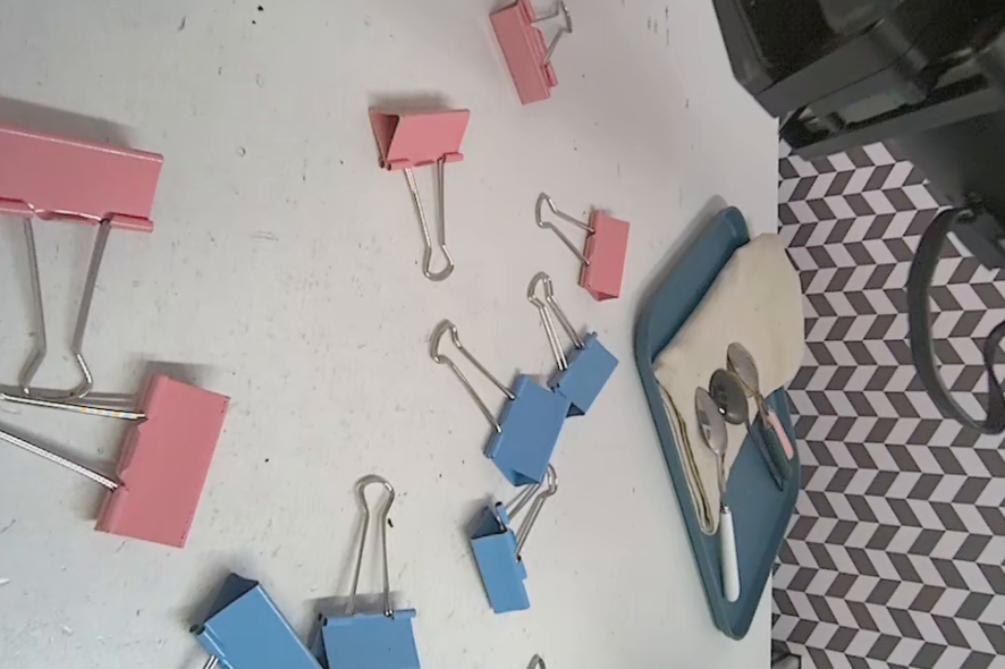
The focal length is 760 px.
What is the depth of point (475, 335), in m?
0.42
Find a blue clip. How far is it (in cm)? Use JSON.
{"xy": [247, 637], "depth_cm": 29.1}
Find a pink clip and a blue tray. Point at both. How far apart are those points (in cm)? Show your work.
Pink clip: pixel (149, 510), depth ≈ 26.3 cm
Blue tray: pixel (761, 500), depth ≈ 73.0 cm
Offset across the image ≈ 38.6 cm
Depth offset = 73.0 - 26.3 = 46.7 cm
Total distance = sqrt(offset across the image^2 + depth offset^2) = sqrt(38.6^2 + 46.7^2) = 60.6 cm
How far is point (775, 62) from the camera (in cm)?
21.1
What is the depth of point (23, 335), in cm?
24.5
